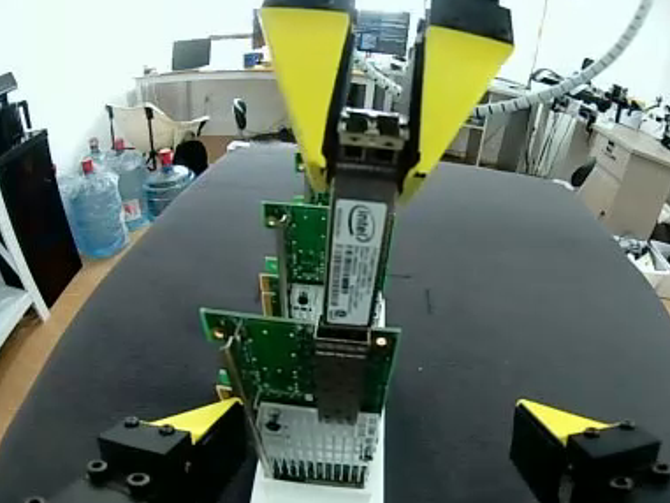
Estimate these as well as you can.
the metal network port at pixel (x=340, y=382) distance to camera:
11.0 centimeters
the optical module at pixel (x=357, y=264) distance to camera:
9.8 centimeters
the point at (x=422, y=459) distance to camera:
21.3 centimeters
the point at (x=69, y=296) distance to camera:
137.1 centimeters
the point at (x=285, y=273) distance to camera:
19.6 centimeters
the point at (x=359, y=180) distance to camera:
9.0 centimeters
